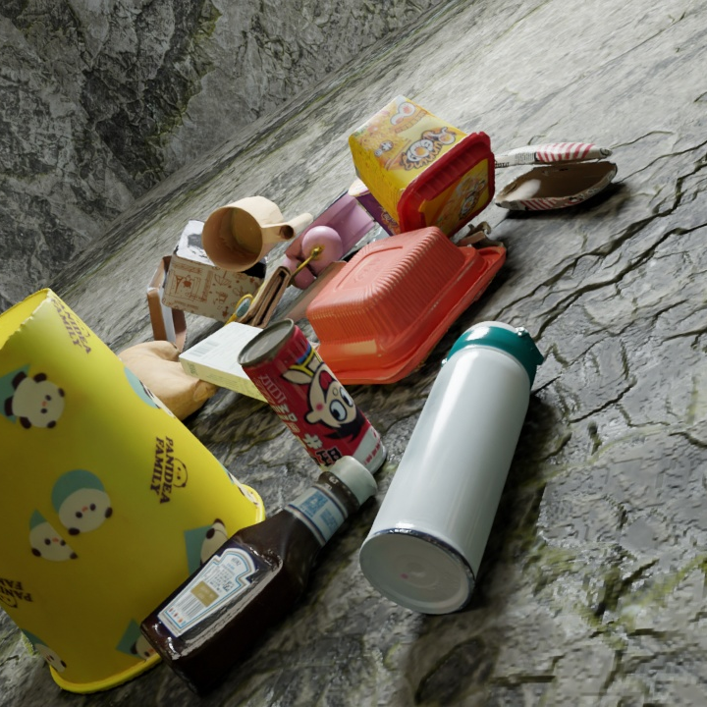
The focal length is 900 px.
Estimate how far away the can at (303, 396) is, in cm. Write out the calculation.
Opposite edges: (264, 327), (375, 473)
Real size ≈ 14.1 cm
Apparent size = √((375 - 264)² + (473 - 327)²) = 183 px
Depth = focal length · real size / apparent size = 900 · 14.1 / 183 = 69.3 cm
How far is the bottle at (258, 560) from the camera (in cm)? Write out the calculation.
Opposite edges: (166, 663), (369, 470)
Real size ≈ 20.0 cm
Apparent size = √((369 - 166)² + (663 - 470)²) = 280 px
Depth = focal length · real size / apparent size = 900 · 20.0 / 280 = 64.3 cm
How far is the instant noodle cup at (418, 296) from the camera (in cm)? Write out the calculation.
Opposite edges: (322, 357), (504, 248)
Real size ≈ 20.3 cm
Apparent size = √((504 - 322)² + (357 - 248)²) = 212 px
Depth = focal length · real size / apparent size = 900 · 20.3 / 212 = 86.2 cm
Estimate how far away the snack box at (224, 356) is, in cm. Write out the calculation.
Opposite edges: (179, 355), (265, 399)
Real size ≈ 10.4 cm
Apparent size = √((265 - 179)² + (399 - 355)²) = 97 px
Depth = focal length · real size / apparent size = 900 · 10.4 / 97 = 96.5 cm
